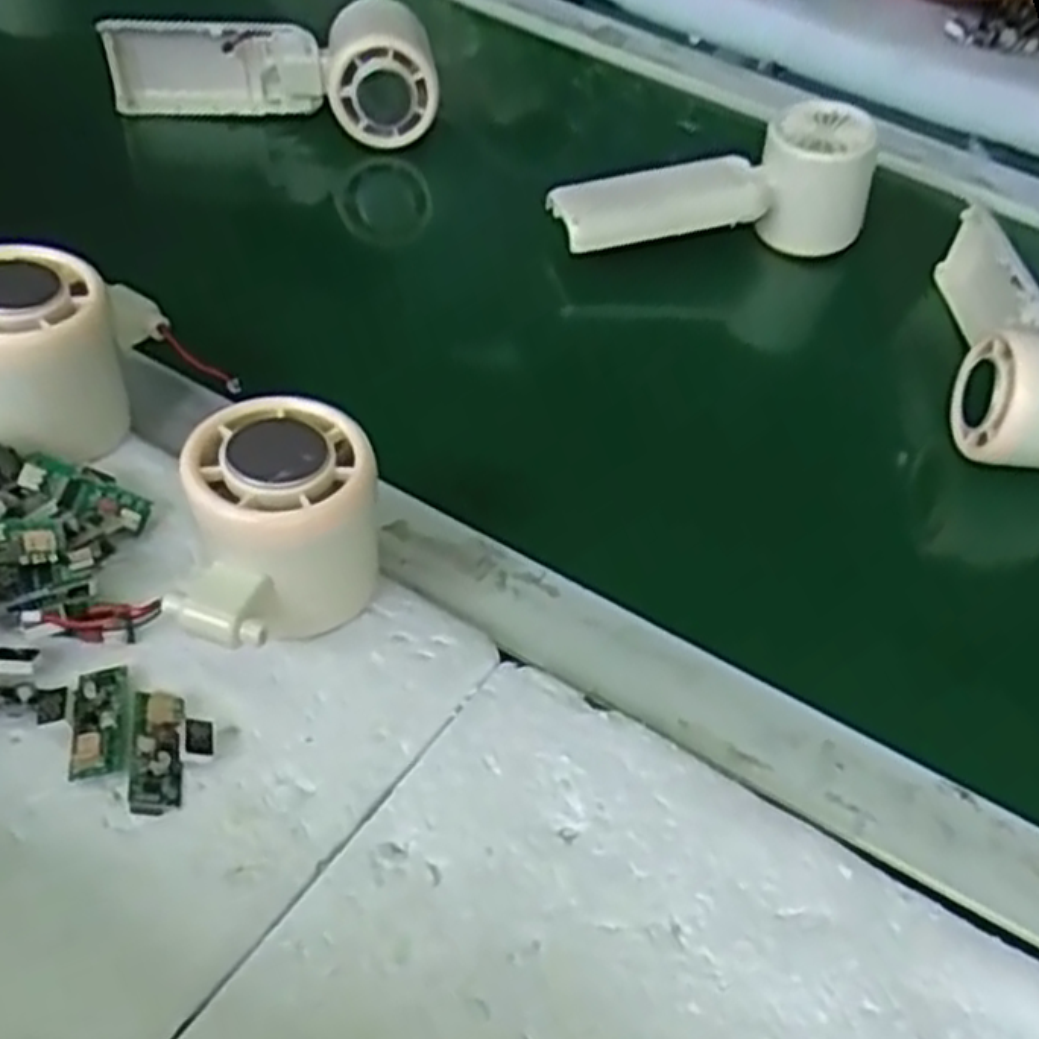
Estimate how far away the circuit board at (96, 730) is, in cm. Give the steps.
Endpoints: (101, 669), (100, 778)
Physical span ≈ 3.2 cm
Span in pixels = sqrt((101 - 100)^2 + (778 - 669)^2) = 109 px
Focal length ≈ 1030 px
Distance = focal length * physical span / span in pixels = 1030 * 3.2 / 109 = 30.2 cm
